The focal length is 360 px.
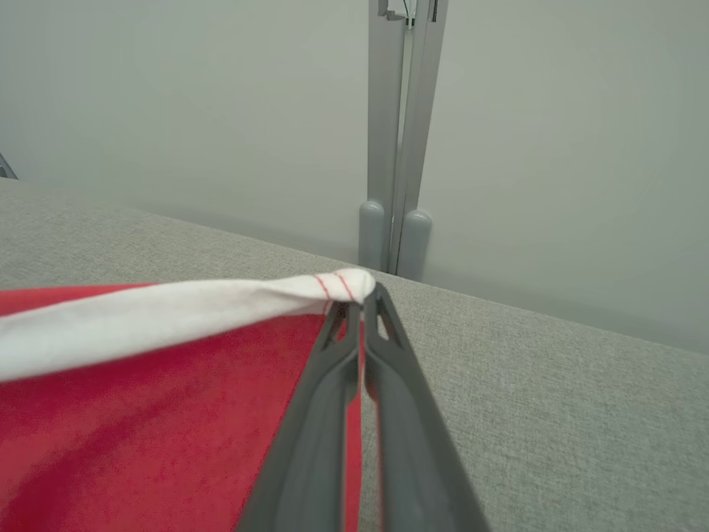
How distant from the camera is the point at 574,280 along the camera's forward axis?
0.49 m

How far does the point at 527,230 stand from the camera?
470 millimetres

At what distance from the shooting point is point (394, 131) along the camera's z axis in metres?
0.45

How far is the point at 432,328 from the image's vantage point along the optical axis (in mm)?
237

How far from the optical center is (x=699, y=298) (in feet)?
1.47

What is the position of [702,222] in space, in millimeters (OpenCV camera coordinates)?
(377, -47, 389)

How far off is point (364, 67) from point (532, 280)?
0.36 m

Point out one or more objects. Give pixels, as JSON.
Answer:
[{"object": "garment", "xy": [97, 400]}]

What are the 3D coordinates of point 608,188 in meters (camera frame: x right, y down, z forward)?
(0.280, -0.085, 0.402)

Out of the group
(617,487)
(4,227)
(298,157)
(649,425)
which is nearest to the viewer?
(617,487)

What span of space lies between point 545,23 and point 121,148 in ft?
2.15

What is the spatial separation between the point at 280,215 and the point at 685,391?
20.70 inches

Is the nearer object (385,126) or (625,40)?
(625,40)

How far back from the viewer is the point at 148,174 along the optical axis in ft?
2.13

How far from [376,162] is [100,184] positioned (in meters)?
0.59

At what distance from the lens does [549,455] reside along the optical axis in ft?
0.59

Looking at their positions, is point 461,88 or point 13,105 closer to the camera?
point 461,88

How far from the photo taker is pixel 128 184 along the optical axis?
0.69 meters
